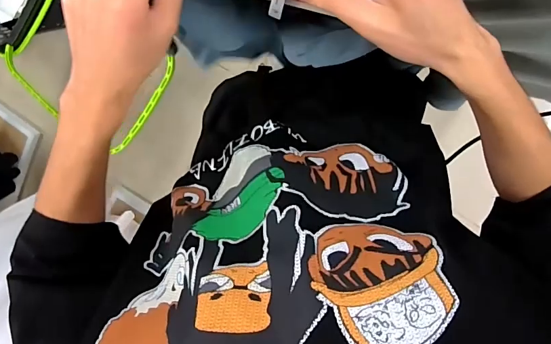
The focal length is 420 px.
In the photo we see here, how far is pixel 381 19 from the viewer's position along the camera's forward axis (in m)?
0.25

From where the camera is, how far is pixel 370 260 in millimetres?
263

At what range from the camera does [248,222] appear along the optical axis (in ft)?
1.08

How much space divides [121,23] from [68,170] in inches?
5.45

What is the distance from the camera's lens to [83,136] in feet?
0.99

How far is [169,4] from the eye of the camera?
0.28 m

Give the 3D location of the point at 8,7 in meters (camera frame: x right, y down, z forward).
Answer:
(-0.848, -0.516, 1.066)

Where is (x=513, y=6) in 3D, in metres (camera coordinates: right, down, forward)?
(0.381, -0.235, 0.536)

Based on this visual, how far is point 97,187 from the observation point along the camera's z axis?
358 millimetres

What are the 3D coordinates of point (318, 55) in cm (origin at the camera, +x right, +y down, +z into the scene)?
(4.0, -10.2, 35.9)

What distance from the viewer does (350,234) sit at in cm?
29.2

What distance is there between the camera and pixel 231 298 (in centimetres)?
25.2

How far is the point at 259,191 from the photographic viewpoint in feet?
1.13
